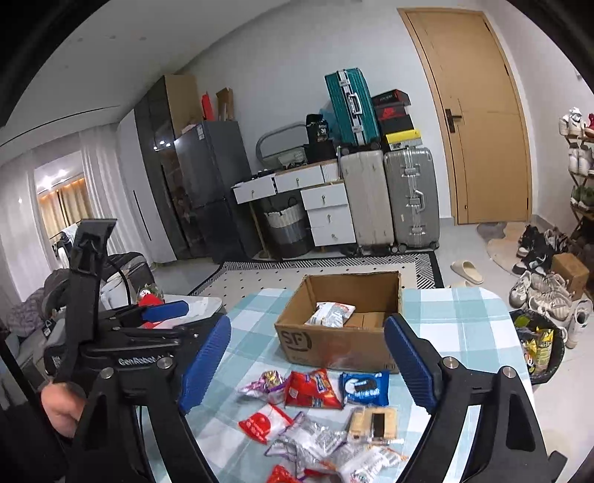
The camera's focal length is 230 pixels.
For the tan cracker pack at <373, 425> versus the red pack at <310, 388>, the deeper object is the red pack.
Between the blue Oreo pack at <365, 388> and the silver bag at <312, 442>, the nearer to the camera turns out to be the silver bag.
The camera sees the spot at pixel <425, 245> at a depth of 65.9 inches.
